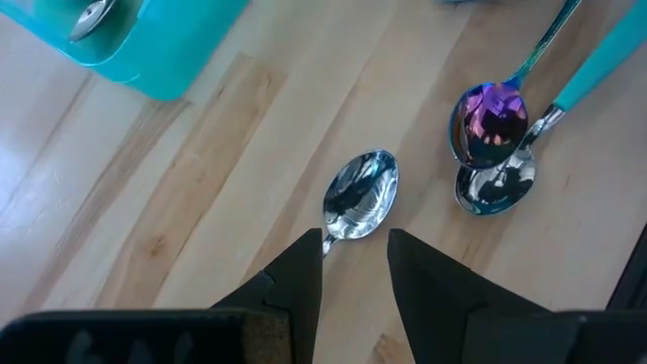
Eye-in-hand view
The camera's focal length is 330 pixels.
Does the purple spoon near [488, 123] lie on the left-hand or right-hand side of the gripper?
Right!
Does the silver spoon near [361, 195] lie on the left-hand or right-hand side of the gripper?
Right!
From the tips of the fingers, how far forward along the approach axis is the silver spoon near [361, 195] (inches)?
Something like 3.4 inches.
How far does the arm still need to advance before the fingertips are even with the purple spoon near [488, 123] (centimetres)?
About 8.4 centimetres.
